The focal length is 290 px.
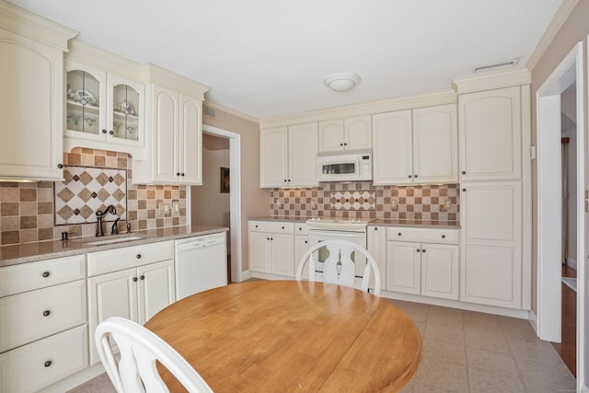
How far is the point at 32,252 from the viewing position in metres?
1.81

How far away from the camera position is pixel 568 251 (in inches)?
190

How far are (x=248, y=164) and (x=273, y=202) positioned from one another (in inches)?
33.4

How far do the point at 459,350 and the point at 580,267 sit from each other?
3.62 ft

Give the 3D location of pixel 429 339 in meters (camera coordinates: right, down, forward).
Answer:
(1.18, 1.25, 2.55)

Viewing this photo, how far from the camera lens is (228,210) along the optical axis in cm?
615

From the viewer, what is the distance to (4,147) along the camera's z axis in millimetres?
1848

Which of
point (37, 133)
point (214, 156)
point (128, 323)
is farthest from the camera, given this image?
point (214, 156)

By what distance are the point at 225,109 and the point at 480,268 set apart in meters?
3.57

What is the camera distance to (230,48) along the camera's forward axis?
239cm

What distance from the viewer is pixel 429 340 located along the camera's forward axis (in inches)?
99.8

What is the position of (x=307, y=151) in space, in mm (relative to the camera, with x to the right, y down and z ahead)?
(195, -660, 4266)

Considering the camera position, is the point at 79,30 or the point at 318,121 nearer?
the point at 79,30

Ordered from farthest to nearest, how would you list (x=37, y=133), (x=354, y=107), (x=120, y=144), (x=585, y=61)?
(x=354, y=107)
(x=120, y=144)
(x=37, y=133)
(x=585, y=61)

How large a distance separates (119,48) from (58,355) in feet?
7.48

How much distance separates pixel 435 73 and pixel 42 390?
397 centimetres

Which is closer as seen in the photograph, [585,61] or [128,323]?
[128,323]

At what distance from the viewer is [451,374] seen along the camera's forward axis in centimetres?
206

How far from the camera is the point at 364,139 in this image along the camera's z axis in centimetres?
386

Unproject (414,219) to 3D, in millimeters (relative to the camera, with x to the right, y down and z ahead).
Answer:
(1572, 301, 3818)

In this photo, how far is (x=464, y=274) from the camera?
10.1 ft

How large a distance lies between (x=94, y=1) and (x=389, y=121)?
3092 mm

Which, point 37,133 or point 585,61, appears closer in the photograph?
point 585,61
